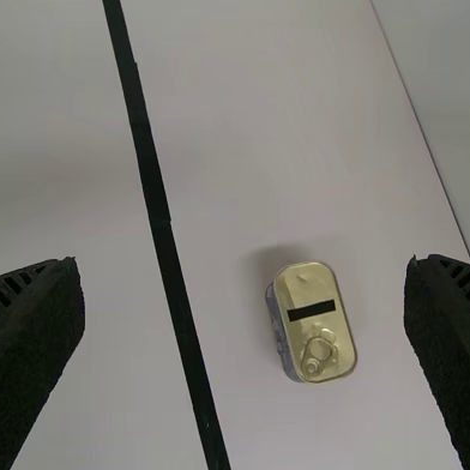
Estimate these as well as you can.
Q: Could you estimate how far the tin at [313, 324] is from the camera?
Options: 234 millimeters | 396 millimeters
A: 396 millimeters
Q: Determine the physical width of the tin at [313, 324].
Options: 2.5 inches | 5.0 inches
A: 2.5 inches
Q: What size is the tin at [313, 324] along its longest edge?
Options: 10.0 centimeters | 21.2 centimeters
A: 10.0 centimeters
